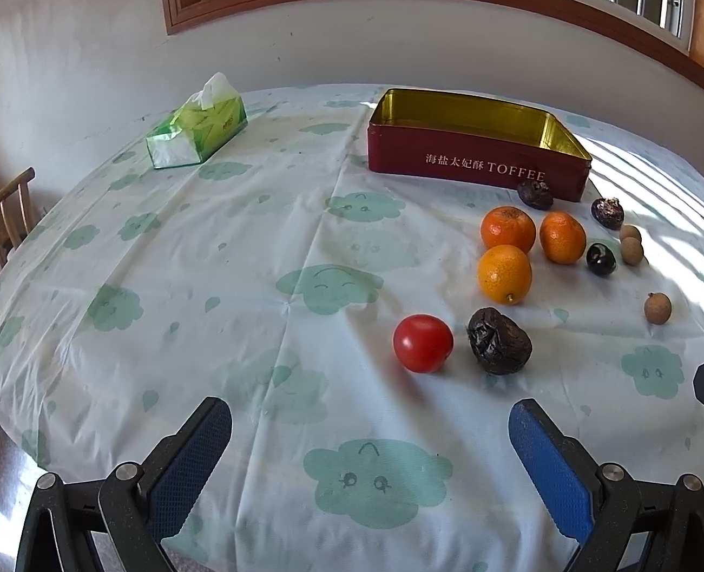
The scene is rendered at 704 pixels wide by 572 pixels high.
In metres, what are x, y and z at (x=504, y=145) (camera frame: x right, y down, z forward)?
(0.139, -0.132, 0.266)

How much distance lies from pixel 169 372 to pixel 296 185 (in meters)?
0.210

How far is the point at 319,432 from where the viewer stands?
15.2cm

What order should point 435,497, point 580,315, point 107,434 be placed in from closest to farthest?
point 435,497, point 107,434, point 580,315

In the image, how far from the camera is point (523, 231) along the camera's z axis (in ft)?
0.686

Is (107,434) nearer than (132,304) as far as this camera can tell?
Yes

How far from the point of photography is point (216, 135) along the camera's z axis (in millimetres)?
388

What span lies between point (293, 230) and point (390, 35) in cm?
64.5

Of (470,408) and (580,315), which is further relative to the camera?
(580,315)

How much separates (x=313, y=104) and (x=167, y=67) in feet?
2.001

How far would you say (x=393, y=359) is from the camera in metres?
0.176

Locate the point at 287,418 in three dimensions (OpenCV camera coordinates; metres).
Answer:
(-0.033, 0.067, 0.157)

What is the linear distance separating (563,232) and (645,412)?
13.9cm

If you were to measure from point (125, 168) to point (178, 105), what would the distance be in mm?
538

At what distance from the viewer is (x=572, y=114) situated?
0.509 m

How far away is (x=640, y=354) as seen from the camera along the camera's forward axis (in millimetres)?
161

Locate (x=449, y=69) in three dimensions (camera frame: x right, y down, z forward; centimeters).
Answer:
(21.8, -50.6, 63.0)

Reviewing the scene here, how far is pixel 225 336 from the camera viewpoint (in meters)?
0.195

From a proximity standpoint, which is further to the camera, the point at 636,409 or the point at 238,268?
the point at 238,268

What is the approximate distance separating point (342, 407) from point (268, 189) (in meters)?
0.231

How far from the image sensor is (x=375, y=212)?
0.272 meters

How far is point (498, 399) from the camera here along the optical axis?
15.4 centimetres

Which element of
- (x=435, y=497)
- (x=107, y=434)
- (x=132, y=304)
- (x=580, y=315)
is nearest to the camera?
(x=435, y=497)
